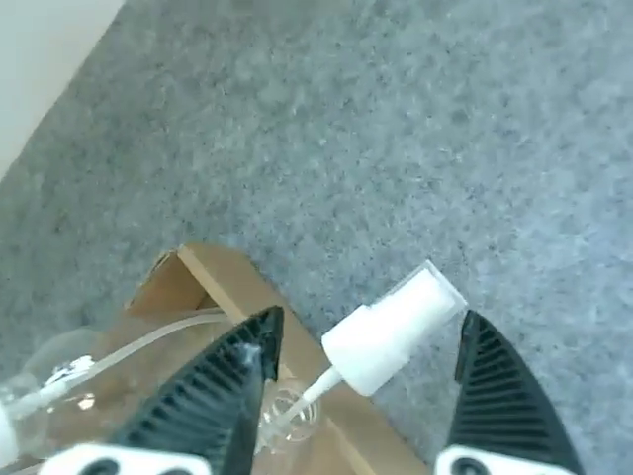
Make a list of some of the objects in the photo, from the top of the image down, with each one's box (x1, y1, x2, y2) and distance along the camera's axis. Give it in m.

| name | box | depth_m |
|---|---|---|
| brown cardboard box | [127, 244, 429, 475] | 0.147 |
| clear plastic bottle | [0, 309, 232, 468] | 0.128 |

